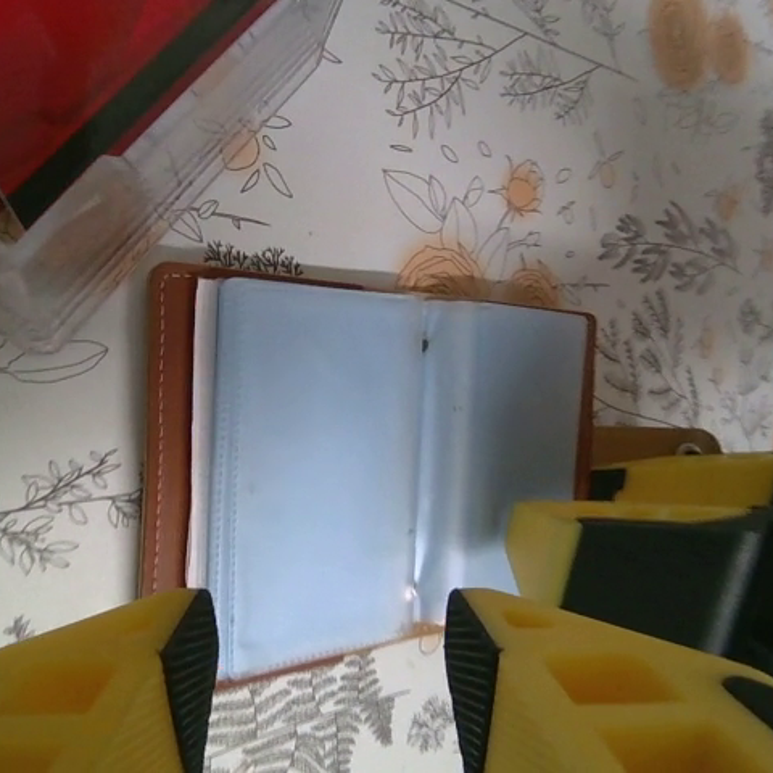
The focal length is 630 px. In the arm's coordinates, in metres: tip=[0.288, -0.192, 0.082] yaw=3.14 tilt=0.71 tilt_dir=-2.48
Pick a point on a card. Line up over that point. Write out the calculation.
Card: at (47, 84)
Going straight down, the gripper lands at: (186, 533)
Offset right in the picture ≈ -0.032 m
Offset up in the picture ≈ 0.083 m
Picture right, in the arm's axes = (cos(yaw), sin(yaw)) = (cos(3.14), sin(3.14)) = (-1.000, 0.002)
Picture up, in the arm's axes = (-sin(yaw), cos(yaw)) = (-0.002, -1.000)
Move = offset right × picture right + offset up × picture up = -0.032 × (-1.000, 0.002) + 0.083 × (-0.002, -1.000) = (0.032, -0.083) m
Target = tip + move = (0.288, -0.192) + (0.032, -0.083) = (0.320, -0.275) m
Distance to move = √(0.032² + (-0.083)²) = 0.089 m
Lined up to begin with (within 0.02 m)? 0.089 ≥ 0.02, so no
